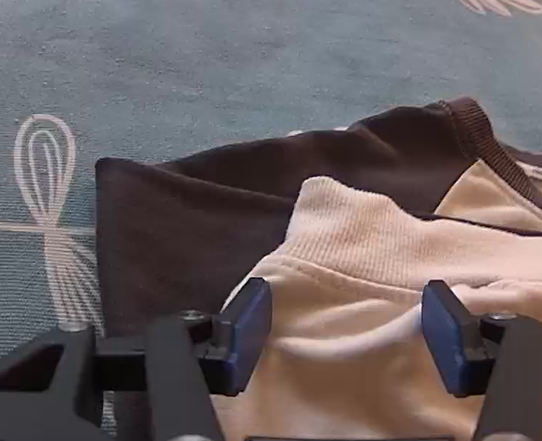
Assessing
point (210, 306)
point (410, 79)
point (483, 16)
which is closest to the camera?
point (210, 306)

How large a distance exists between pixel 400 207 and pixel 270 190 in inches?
2.29

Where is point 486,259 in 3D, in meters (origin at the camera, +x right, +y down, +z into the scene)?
(0.084, 0.017, 0.200)

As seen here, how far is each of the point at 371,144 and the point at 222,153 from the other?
0.073 meters

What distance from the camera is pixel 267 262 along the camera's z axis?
0.581ft

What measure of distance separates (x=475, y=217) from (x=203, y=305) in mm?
134

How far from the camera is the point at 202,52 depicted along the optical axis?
277 mm

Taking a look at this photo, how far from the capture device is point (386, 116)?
0.256 metres

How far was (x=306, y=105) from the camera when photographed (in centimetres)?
27.3

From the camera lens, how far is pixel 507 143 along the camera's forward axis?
29.1 centimetres

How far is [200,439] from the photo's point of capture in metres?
0.067

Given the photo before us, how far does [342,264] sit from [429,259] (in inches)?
1.38

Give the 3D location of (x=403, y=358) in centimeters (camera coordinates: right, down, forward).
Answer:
(3.9, 4.3, 15.8)

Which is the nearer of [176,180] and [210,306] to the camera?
[210,306]

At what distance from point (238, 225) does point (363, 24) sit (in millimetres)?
200

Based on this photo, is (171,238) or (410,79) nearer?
(171,238)

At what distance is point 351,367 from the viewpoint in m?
0.157

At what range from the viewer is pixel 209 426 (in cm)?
7.0

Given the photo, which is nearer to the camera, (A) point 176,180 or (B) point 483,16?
(A) point 176,180

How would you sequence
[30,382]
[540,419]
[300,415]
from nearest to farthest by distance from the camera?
[540,419] → [30,382] → [300,415]

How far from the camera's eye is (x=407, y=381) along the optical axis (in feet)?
0.514

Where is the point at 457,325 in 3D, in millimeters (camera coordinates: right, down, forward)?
(39, 23, 107)

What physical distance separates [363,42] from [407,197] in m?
0.135
